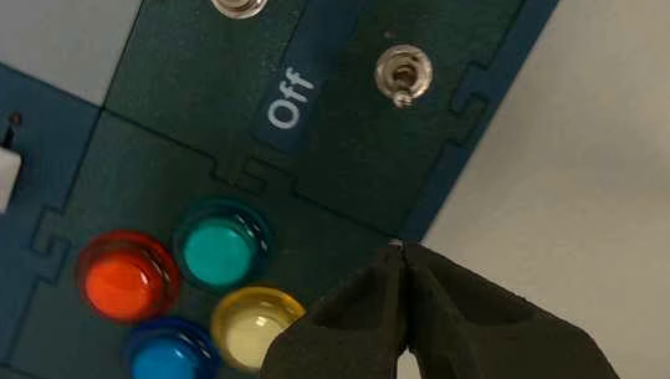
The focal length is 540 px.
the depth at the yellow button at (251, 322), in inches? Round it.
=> 7 in.
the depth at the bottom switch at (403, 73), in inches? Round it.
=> 6 in.
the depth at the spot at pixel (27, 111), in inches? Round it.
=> 7 in.
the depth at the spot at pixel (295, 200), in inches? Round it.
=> 7 in.
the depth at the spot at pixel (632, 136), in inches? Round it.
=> 10 in.
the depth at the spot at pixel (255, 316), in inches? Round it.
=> 7 in.
